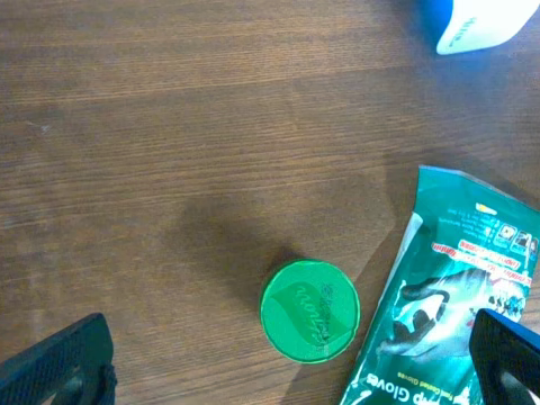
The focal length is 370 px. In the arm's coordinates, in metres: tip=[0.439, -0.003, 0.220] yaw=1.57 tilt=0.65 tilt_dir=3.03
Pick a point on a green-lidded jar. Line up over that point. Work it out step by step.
Green-lidded jar: at (308, 302)
Where the gripper would land: (272, 297)
Offset right in the image: about 0.024 m
Offset up in the image: about -0.003 m
Image right, in the arm's axes = (cos(yaw), sin(yaw)) = (cos(1.57), sin(1.57)) = (0.001, 1.000)
Image up, in the arm's axes = (-sin(yaw), cos(yaw)) = (-1.000, 0.001)
Move = offset right * image right + offset up * image up = 0.024 * (0.001, 1.000) + (-0.003) * (-1.000, 0.001) = (0.003, 0.024) m
Target = tip + move = (0.439, -0.003) + (0.003, 0.024) = (0.442, 0.021) m
Distance to move = sqrt(0.003^2 + 0.024^2) = 0.024 m
Lined up to begin with (within 0.02 m)? 0.024 >= 0.02, so no
